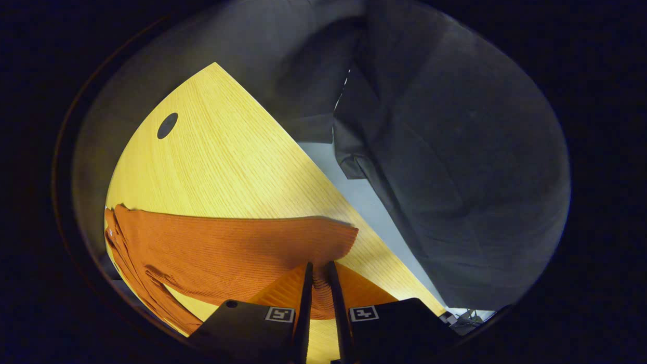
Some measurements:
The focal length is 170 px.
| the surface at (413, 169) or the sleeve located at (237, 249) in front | the sleeve located at (237, 249) |
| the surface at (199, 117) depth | 16.1 cm |
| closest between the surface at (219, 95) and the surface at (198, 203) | the surface at (198, 203) |
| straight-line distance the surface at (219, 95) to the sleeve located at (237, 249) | 21.9 cm |
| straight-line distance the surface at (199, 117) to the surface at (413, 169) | 58.9 cm |
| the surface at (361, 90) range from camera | 47.7 cm |
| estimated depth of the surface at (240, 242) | 12.9 cm |
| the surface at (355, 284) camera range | 9.0 cm |
